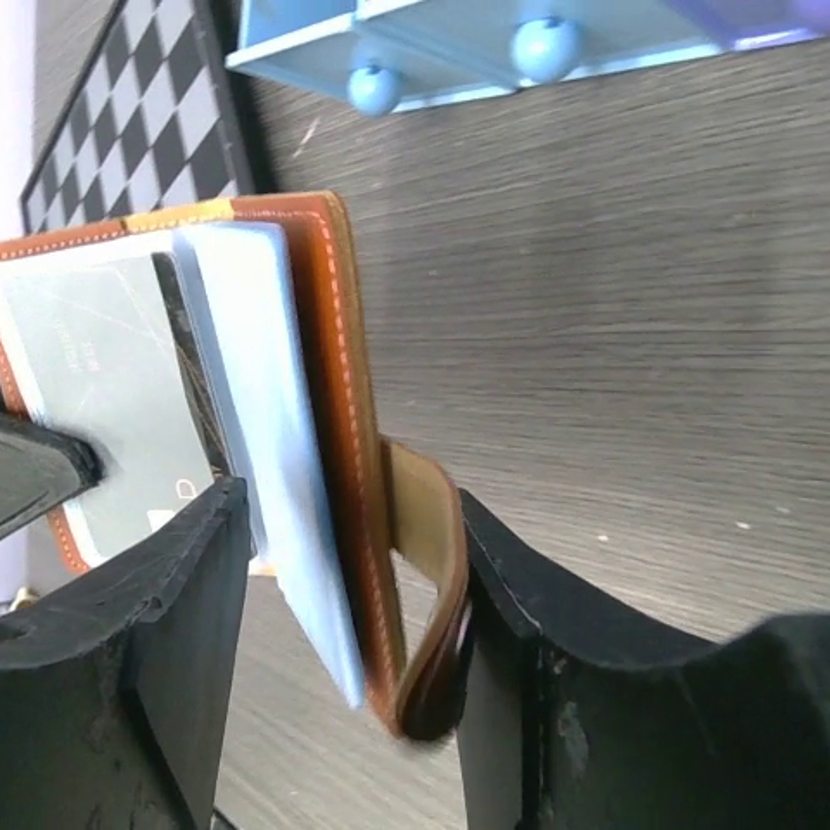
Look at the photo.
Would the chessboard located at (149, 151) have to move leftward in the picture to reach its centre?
no
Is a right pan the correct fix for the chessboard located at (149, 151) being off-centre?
no
